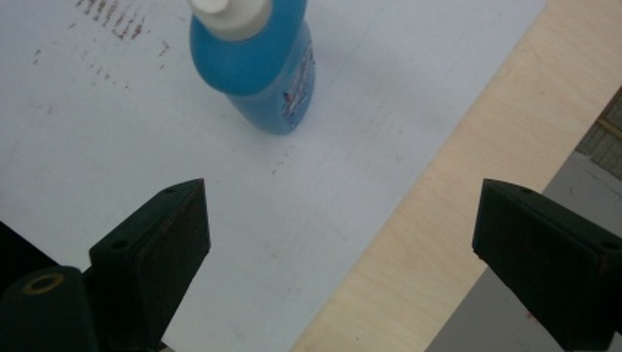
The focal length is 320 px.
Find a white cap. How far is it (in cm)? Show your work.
Position in the image: (233, 18)
Opposite edges: (200, 20), (266, 20)
Span in the image = 266 - 200 = 66 px
True span ≈ 2.7 cm
Distance from the camera = focal length × true span / span in the image = 320 × 2.7 / 66 = 13.1 cm
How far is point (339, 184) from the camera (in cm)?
31.1
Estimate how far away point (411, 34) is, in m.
0.309
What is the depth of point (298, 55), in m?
0.191
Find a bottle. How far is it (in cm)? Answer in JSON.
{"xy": [251, 50], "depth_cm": 14.5}
